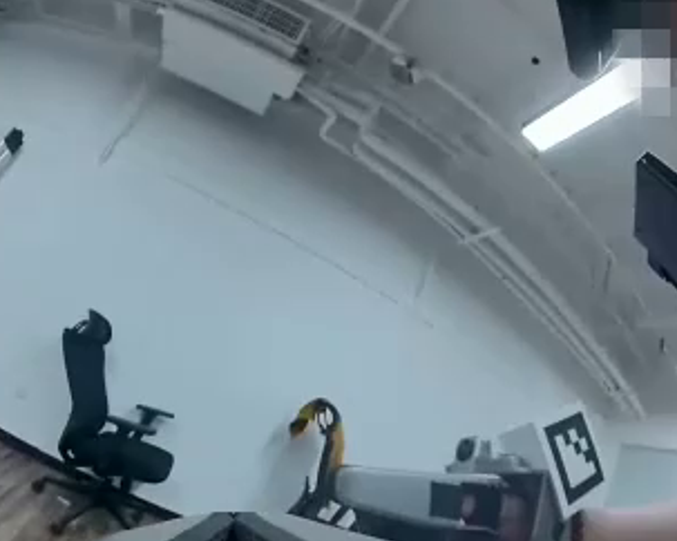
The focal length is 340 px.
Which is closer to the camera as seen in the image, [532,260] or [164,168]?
[164,168]

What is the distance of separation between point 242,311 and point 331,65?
6.127ft

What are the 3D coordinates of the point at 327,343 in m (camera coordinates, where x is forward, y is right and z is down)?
(2.403, -0.067, 0.509)

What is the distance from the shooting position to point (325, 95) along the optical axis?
230.3cm

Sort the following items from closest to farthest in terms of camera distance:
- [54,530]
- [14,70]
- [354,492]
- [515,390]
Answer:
[354,492] → [54,530] → [14,70] → [515,390]

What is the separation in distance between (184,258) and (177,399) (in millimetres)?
942

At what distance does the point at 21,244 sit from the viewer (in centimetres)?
161.8

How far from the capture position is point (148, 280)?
1.952 m

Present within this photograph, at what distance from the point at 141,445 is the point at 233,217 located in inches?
64.45

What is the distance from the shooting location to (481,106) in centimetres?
210.0

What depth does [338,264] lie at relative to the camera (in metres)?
2.631

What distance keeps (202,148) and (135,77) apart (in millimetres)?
903

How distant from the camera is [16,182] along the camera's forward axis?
1707mm

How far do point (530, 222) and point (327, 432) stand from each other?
7.764ft

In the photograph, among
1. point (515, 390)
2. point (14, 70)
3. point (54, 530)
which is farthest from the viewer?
point (515, 390)

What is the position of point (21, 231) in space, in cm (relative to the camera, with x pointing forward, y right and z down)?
(164.0, -202.8, -38.8)

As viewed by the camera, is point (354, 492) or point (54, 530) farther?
point (54, 530)

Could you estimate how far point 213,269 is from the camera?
7.139ft

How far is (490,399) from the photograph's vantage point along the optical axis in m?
3.040

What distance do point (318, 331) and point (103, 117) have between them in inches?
90.14

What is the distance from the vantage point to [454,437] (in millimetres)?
2740

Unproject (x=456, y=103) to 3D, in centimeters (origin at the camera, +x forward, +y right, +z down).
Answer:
(247.1, 87.0, -118.2)

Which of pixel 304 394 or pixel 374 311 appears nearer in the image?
pixel 304 394
